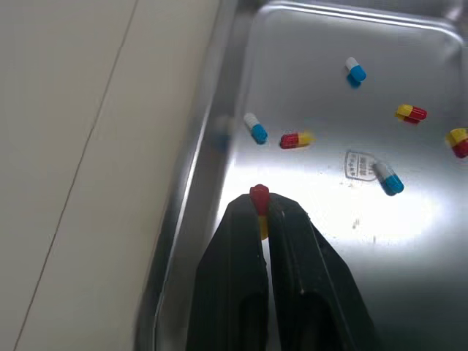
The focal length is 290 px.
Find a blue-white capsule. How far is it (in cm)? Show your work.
Location: (389, 179)
Opposite edges: (377, 162), (397, 192)
Size in pixels = √((397 - 377)² + (192 - 162)²) = 36 px
Actual size ≈ 2.2 cm
Distance = focal length × actual size / size in pixels = 290 × 2.2 / 36 = 17.7 cm
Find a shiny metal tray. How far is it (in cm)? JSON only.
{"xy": [276, 55], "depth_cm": 21.9}
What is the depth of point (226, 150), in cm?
18.6
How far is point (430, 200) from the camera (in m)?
0.174
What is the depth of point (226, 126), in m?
0.189
